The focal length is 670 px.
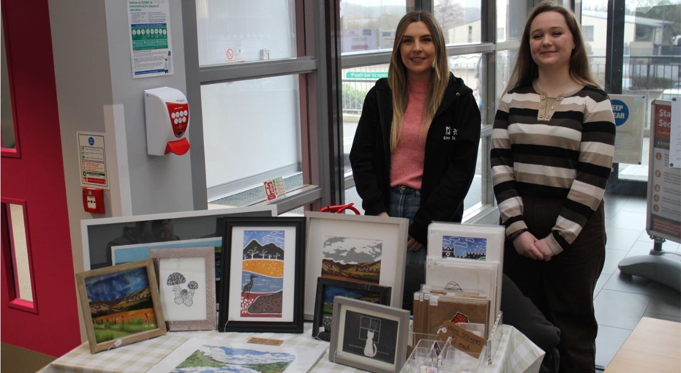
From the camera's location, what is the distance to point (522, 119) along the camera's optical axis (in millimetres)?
2568

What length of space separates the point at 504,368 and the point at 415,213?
98cm

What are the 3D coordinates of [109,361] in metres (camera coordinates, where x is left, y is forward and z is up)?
(0.60, 1.76, -0.46)

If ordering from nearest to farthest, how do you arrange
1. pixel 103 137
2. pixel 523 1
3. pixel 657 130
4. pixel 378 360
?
1. pixel 378 360
2. pixel 103 137
3. pixel 657 130
4. pixel 523 1

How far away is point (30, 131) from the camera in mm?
2715

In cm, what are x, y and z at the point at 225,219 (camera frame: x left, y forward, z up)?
(33, 196, -10)

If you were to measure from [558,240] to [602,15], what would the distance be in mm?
1444

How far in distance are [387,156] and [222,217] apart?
2.76 ft

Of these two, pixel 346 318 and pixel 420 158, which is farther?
pixel 420 158

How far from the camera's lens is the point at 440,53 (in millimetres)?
2570

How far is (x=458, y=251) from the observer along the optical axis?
1.78 metres

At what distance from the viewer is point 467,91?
258 centimetres

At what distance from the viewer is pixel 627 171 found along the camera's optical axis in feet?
10.9

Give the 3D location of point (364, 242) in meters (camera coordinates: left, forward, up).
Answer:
(-0.07, 1.89, -0.16)

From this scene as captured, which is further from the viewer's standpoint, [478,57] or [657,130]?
[478,57]

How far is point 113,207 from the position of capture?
2439 mm

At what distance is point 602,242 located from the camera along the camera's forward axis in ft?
8.63

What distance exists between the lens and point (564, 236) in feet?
8.12

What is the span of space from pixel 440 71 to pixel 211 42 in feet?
3.27

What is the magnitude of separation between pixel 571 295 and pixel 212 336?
58.8 inches

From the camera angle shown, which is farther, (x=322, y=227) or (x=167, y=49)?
(x=167, y=49)

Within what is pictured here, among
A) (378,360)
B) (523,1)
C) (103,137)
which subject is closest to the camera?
(378,360)

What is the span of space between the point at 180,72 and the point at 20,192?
91cm
